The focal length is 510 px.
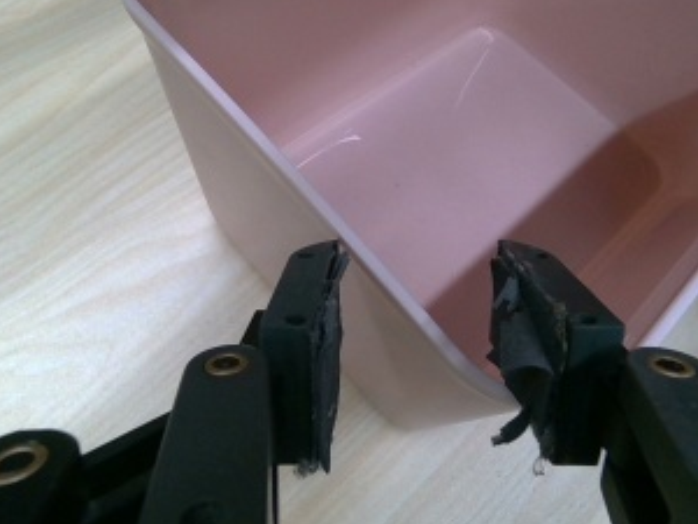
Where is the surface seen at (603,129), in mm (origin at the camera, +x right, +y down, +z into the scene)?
(145, -76, 279)

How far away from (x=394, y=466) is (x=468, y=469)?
3.1 centimetres

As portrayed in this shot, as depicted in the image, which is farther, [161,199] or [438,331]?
[161,199]

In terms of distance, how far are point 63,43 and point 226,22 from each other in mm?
147

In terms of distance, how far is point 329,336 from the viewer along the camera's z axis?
8.2cm

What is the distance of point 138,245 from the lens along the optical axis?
233 mm

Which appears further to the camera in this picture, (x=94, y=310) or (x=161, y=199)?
(x=161, y=199)

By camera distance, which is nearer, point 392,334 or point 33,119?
point 392,334

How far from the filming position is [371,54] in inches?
10.47

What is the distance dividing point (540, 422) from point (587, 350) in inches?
0.54

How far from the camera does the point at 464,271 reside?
239mm

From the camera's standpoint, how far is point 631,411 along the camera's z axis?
0.210ft

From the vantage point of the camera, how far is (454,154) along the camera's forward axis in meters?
0.26

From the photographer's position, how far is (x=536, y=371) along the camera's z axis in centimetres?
7.6

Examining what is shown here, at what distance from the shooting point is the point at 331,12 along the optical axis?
0.22 metres

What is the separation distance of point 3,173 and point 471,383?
0.817ft

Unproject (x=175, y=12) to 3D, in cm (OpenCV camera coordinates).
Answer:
(-5.3, -7.6, 15.6)
